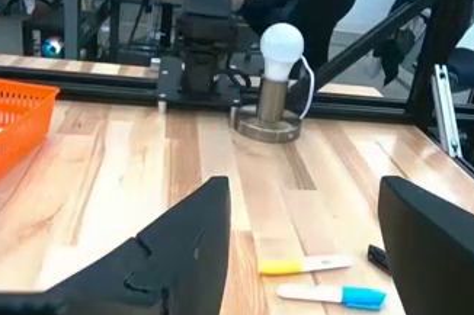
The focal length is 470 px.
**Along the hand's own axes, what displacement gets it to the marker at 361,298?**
Shift 65 mm to the right, 207 mm down and 207 mm forward.

